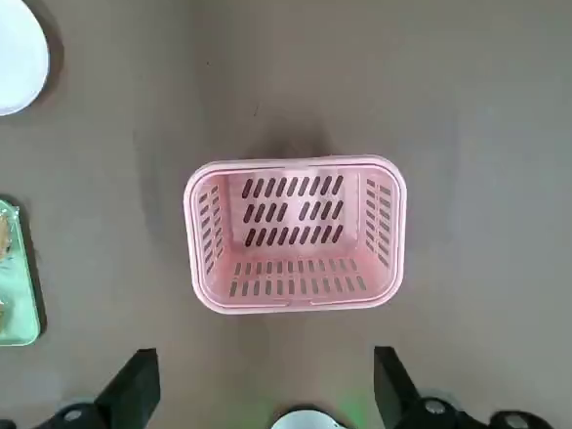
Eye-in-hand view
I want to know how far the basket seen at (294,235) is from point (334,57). 28.5 centimetres.
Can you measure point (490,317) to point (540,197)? 22.5 centimetres.
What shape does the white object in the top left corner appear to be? Round
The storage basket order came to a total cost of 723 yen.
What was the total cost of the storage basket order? 723 yen
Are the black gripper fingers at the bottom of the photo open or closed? The gripper is open.
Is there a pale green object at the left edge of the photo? Yes, there is.
